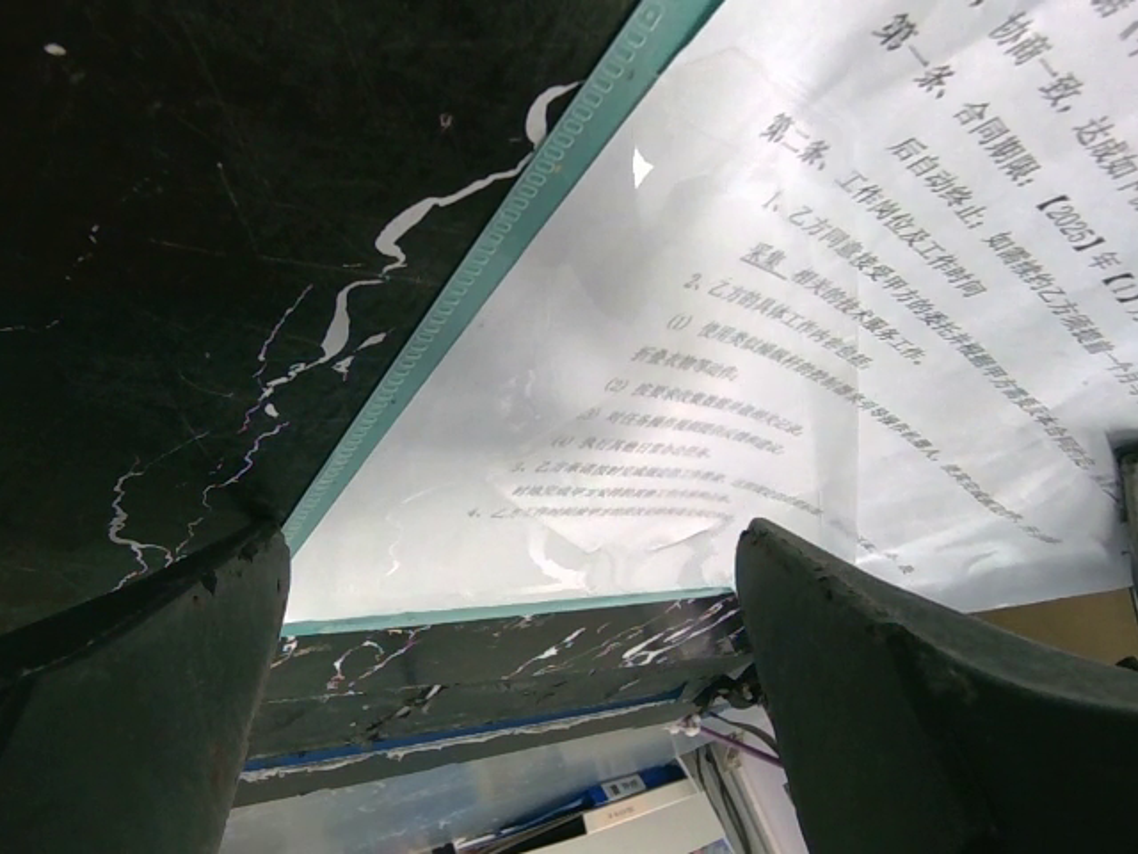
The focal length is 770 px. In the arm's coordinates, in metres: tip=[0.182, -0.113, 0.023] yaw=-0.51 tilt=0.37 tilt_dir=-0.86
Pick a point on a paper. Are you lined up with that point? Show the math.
Paper: at (902, 267)
Spot straight below the gripper: (486, 471)
Offset right in the picture ≈ 0.077 m
Offset up in the picture ≈ 0.038 m
Picture right, in the arm's axes = (cos(yaw), sin(yaw)) = (cos(-0.51), sin(-0.51)) = (0.873, -0.488)
Picture up, in the arm's axes = (-sin(yaw), cos(yaw)) = (0.488, 0.873)
Move = offset right · picture right + offset up · picture up = 0.077 · (0.873, -0.488) + 0.038 · (0.488, 0.873) = (0.086, -0.004) m
New position = tip + move = (0.182, -0.113) + (0.086, -0.004) = (0.268, -0.117) m
Length of the move = √(0.086² + (-0.004)²) = 0.086 m
Lined up (within 0.02 m)? 0.086 ≥ 0.02, so no
